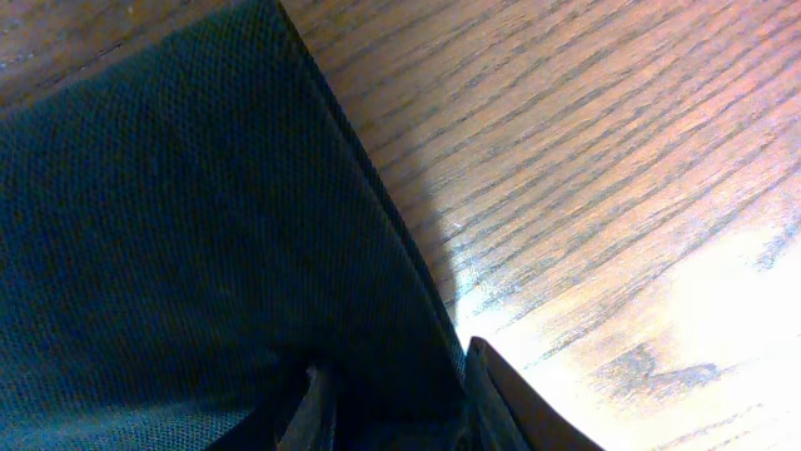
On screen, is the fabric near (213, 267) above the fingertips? Yes
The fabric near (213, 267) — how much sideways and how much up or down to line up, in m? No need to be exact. Left by 0.04 m / up by 0.03 m
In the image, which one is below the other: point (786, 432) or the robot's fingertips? Point (786, 432)
